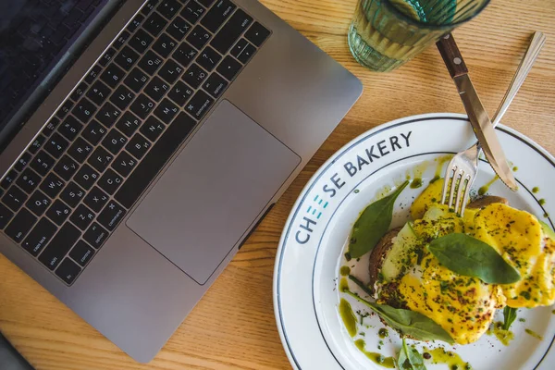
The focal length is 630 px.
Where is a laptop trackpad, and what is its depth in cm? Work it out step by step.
Pixel: (214, 191)
Endpoints: (164, 254), (262, 129)
Apparent size = √((262 − 164)² + (254 − 129)²) = 159 px
True size ≈ 13.3 cm
Distance = focal length × true size ÷ apparent size = 630 × 13.3 ÷ 159 = 52.7 cm
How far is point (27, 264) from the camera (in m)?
0.516
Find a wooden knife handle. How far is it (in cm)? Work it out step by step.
Pixel: (451, 55)
Endpoints: (442, 36), (461, 75)
Apparent size = √((461 − 442)² + (75 − 36)²) = 43 px
True size ≈ 3.7 cm
Distance = focal length × true size ÷ apparent size = 630 × 3.7 ÷ 43 = 54.2 cm
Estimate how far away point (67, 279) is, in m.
0.518
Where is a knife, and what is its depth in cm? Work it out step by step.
Pixel: (474, 109)
Endpoints: (443, 37), (513, 191)
Apparent size = √((513 − 443)² + (191 − 37)²) = 169 px
True size ≈ 14.4 cm
Distance = focal length × true size ÷ apparent size = 630 × 14.4 ÷ 169 = 53.7 cm
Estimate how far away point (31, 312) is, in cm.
54.1
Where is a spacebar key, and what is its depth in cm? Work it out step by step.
Pixel: (154, 160)
Endpoints: (121, 204), (189, 117)
Apparent size = √((189 − 121)² + (204 − 117)²) = 110 px
True size ≈ 9.2 cm
Distance = focal length × true size ÷ apparent size = 630 × 9.2 ÷ 110 = 52.7 cm
